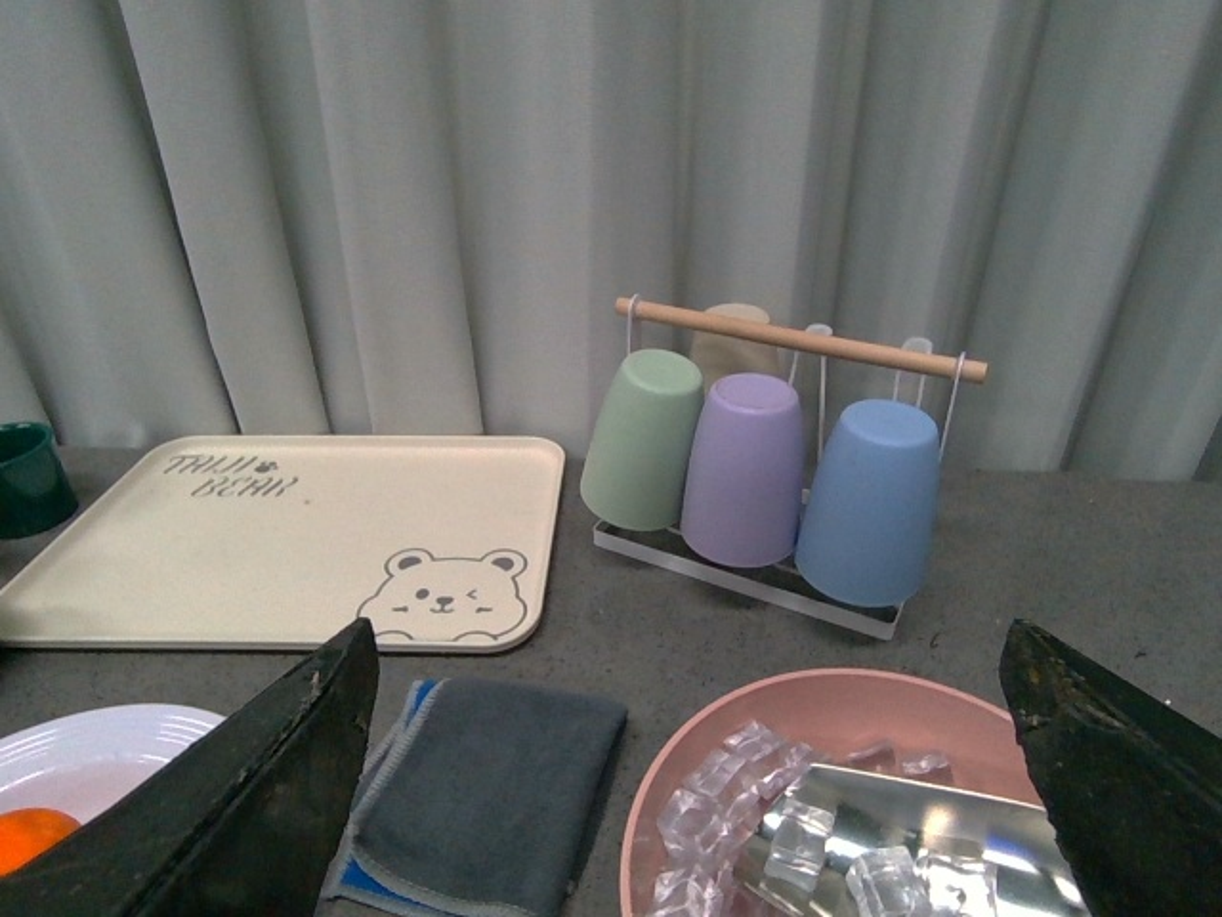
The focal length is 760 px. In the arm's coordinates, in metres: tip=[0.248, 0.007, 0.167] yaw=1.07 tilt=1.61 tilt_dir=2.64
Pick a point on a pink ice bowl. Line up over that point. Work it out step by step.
Pink ice bowl: pixel (841, 805)
Where the gripper would land: below the picture
Error right in the picture ≈ 0.081 m
Error up in the picture ≈ 0.133 m
Picture right, in the arm's axes = (cos(yaw), sin(yaw)) = (cos(1.07), sin(1.07)) = (0.480, 0.877)
Picture up, in the arm's axes = (-sin(yaw), cos(yaw)) = (-0.877, 0.480)
Move = error right × picture right + error up × picture up = 0.081 × (0.480, 0.877) + 0.133 × (-0.877, 0.480) = (-0.078, 0.135) m
New position = tip + move = (0.248, 0.007) + (-0.078, 0.135) = (0.170, 0.142) m
Length of the move = √((-0.078)² + 0.135²) = 0.156 m
Lined up already (within 0.02 m)? 0.156 ≥ 0.02, so no
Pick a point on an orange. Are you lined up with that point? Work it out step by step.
Orange: pixel (29, 837)
Where the gripper would land: below the picture
Error right in the picture ≈ -0.274 m
Error up in the picture ≈ 0.142 m
Picture right, in the arm's axes = (cos(yaw), sin(yaw)) = (cos(1.07), sin(1.07)) = (0.480, 0.877)
Picture up, in the arm's axes = (-sin(yaw), cos(yaw)) = (-0.877, 0.480)
Move = error right × picture right + error up × picture up = -0.274 × (0.480, 0.877) + 0.142 × (-0.877, 0.480) = (-0.256, -0.172) m
New position = tip + move = (0.248, 0.007) + (-0.256, -0.172) = (-0.008, -0.165) m
Length of the move = √((-0.256)² + (-0.172)²) = 0.308 m
Lined up (within 0.02 m)? 0.308 ≥ 0.02, so no
